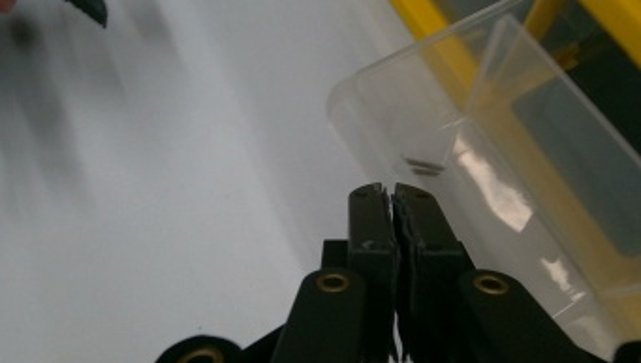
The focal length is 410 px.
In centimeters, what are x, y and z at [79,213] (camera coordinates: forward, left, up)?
(24.8, 14.1, -1.9)

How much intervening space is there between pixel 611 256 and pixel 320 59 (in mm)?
198

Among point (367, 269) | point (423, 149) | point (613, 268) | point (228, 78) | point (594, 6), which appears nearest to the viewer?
point (367, 269)

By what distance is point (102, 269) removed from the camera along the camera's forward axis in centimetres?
23.5

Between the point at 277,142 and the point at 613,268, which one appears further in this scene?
the point at 277,142

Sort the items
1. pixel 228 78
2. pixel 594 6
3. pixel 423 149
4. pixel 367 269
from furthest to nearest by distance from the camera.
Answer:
pixel 228 78 > pixel 423 149 > pixel 594 6 > pixel 367 269

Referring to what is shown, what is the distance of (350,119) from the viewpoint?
140 millimetres

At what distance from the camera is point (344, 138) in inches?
5.60

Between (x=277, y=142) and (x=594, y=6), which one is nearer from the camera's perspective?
(x=594, y=6)

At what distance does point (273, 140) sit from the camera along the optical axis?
253mm

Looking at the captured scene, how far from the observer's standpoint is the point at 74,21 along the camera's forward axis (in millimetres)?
299

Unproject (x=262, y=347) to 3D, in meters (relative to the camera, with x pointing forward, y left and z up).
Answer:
(0.065, 0.009, -0.026)

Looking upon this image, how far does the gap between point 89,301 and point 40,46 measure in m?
0.18

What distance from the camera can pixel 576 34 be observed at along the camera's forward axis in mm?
203

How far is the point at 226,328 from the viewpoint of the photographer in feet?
0.71

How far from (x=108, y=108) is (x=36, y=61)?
0.223ft

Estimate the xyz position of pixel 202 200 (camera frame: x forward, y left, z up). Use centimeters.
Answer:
(24.4, 6.9, -1.1)

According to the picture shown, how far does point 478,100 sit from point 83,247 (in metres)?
0.23

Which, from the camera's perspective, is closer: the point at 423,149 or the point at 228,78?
the point at 423,149

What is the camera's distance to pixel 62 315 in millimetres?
228

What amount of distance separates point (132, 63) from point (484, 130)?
0.760ft

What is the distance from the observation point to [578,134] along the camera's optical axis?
0.15m

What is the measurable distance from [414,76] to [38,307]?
0.23 m
